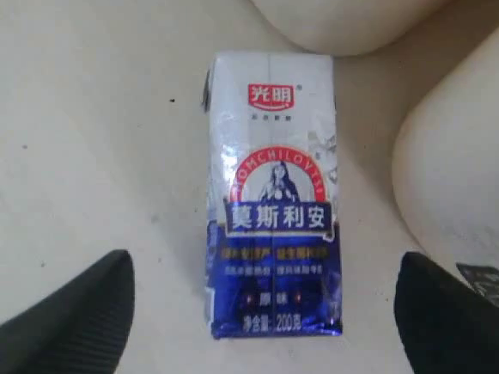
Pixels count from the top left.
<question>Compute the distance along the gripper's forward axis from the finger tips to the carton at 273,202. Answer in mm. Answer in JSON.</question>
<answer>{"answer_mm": 32}</answer>
